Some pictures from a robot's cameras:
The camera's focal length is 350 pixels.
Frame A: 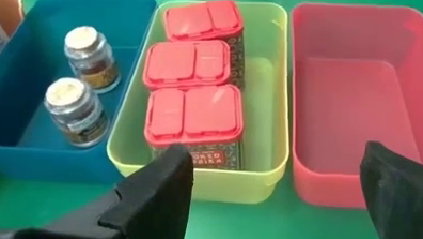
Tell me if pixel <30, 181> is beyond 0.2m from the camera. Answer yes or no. yes
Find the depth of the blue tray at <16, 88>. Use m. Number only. 0.334
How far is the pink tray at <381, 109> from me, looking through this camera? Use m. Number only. 0.328
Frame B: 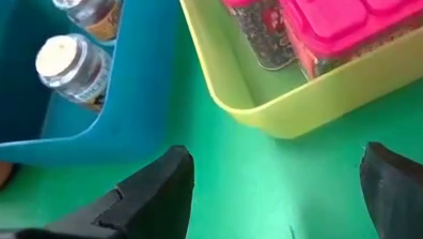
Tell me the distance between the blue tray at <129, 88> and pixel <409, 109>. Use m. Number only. 0.158
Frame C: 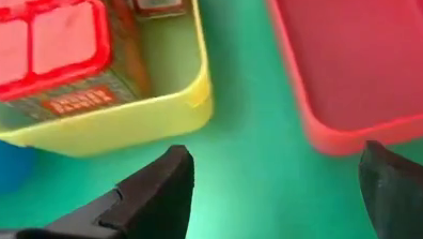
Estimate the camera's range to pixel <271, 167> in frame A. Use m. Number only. 0.301
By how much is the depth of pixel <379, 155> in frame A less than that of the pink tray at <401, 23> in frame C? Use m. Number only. 0.156
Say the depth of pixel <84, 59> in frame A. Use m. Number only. 0.330
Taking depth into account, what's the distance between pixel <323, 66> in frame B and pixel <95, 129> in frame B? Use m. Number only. 0.114
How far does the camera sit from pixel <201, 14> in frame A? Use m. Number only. 0.302
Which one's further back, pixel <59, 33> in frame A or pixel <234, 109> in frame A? pixel <59, 33> in frame A
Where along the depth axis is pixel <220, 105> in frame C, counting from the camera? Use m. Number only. 0.248
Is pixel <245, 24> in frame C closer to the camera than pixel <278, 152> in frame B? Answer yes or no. no
